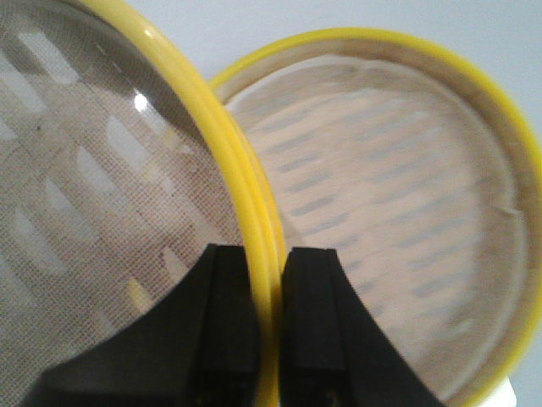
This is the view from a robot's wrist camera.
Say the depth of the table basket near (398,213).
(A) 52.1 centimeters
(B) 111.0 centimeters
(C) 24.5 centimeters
C
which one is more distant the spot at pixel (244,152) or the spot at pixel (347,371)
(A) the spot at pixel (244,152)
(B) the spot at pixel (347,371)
A
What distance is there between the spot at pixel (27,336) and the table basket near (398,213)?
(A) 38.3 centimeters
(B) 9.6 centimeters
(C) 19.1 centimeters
C
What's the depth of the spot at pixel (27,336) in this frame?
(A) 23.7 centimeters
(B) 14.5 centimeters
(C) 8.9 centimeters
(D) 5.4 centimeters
B
